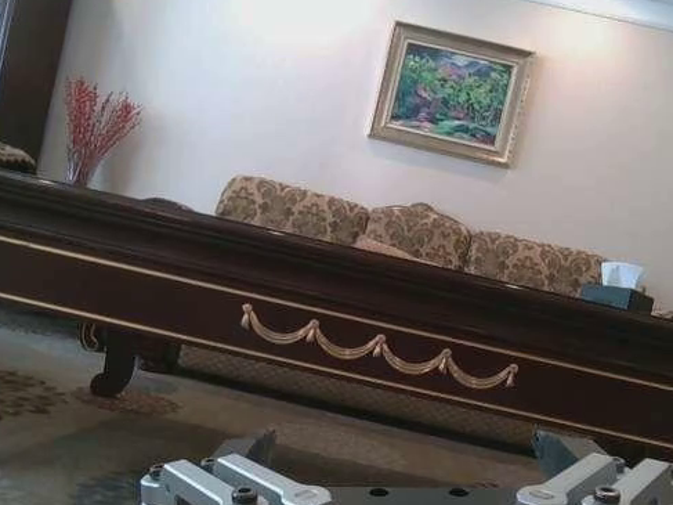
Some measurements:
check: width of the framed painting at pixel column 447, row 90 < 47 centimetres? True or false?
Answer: false
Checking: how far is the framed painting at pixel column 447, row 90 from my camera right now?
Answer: Roughly 304.1 centimetres.
